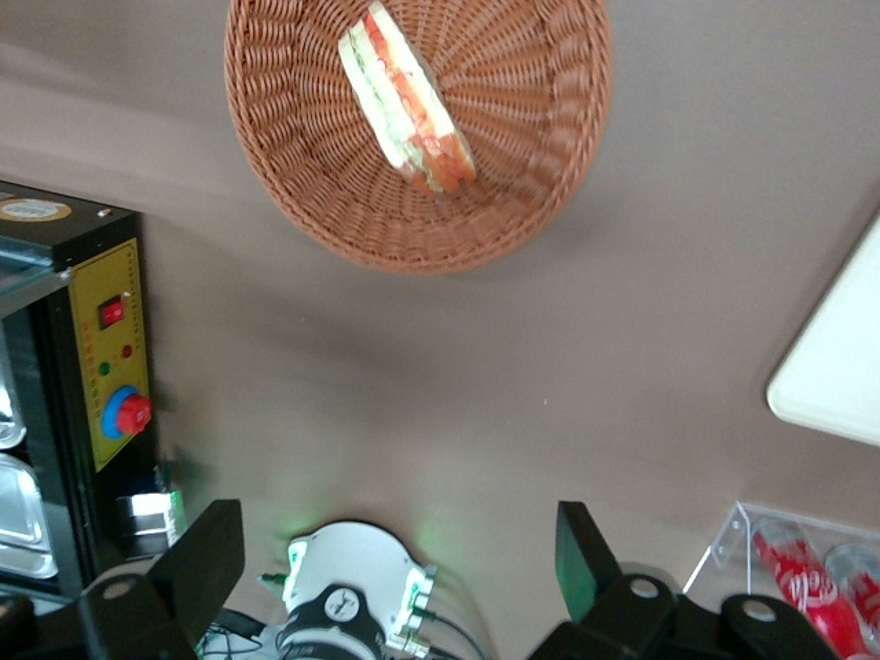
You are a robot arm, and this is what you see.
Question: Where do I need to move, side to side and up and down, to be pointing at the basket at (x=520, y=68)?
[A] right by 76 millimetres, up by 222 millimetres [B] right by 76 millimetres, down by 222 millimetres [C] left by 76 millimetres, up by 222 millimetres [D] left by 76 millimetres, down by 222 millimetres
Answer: A

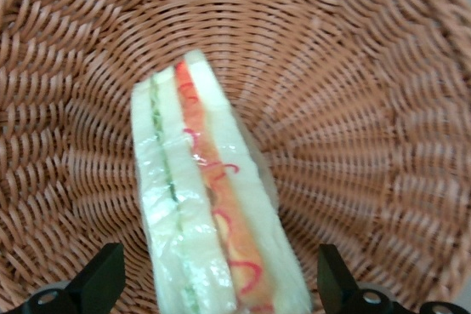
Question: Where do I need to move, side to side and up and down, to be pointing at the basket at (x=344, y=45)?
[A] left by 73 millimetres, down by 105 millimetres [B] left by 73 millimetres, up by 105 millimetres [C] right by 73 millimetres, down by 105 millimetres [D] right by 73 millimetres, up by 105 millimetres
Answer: D

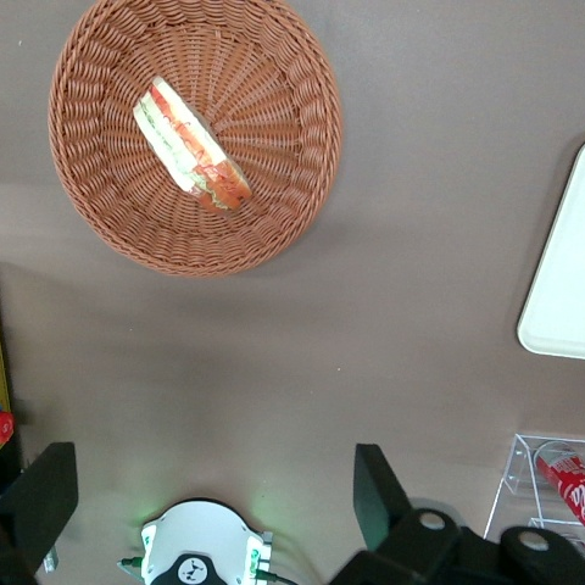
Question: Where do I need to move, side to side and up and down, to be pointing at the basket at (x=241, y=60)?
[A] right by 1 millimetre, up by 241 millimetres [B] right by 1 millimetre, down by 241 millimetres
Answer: A

